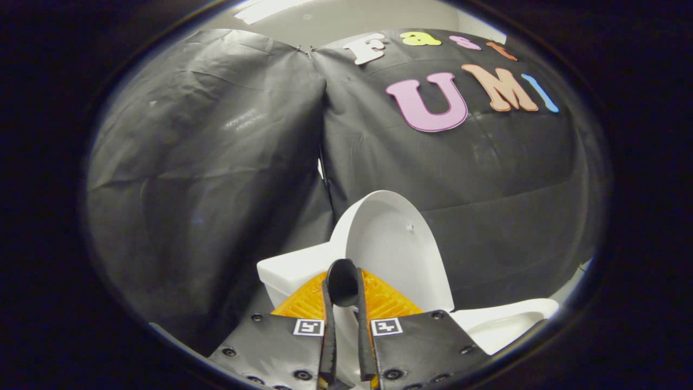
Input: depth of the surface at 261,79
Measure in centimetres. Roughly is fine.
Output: About 45 cm.
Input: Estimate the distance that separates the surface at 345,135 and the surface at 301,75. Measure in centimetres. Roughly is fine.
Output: About 42 cm.
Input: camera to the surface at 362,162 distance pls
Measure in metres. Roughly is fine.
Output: About 0.65 m.
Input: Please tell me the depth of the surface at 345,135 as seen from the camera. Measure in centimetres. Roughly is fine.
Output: About 67 cm.
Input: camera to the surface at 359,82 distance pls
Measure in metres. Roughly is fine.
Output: About 0.65 m.
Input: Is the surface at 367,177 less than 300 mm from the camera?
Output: No.
